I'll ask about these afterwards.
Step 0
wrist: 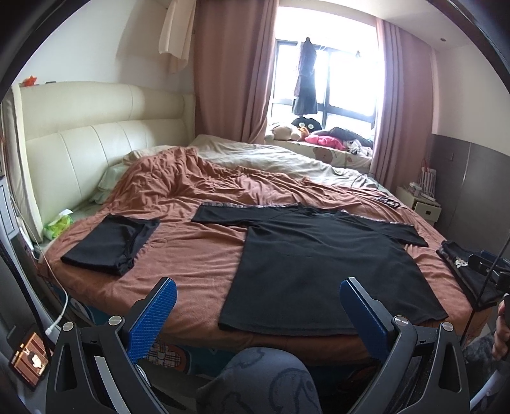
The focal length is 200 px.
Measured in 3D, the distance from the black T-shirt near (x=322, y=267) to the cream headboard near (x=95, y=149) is 1.089 m.
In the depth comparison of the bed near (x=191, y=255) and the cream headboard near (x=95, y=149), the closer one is the bed.
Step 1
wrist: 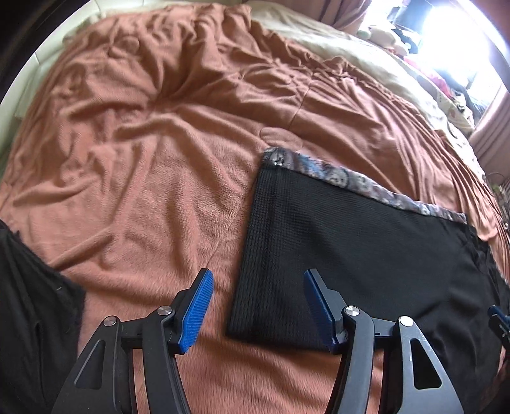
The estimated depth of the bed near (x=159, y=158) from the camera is 0.180 m.
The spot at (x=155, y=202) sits 0.154 m from the camera.
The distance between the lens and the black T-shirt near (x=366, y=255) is 0.157 m.
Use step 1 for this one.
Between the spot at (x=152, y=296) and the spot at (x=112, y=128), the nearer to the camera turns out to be the spot at (x=152, y=296).
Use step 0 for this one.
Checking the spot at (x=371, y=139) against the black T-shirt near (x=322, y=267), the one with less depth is the black T-shirt near (x=322, y=267).
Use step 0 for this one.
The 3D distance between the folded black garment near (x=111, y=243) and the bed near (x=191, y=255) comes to 0.263 m.
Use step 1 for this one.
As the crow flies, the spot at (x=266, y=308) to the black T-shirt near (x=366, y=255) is 0.104 m.
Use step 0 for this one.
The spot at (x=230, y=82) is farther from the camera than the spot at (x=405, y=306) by 1.029 m.
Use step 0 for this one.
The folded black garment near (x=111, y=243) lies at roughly 0.468 m from the camera.
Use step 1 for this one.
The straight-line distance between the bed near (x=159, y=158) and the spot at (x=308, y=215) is 0.160 m.
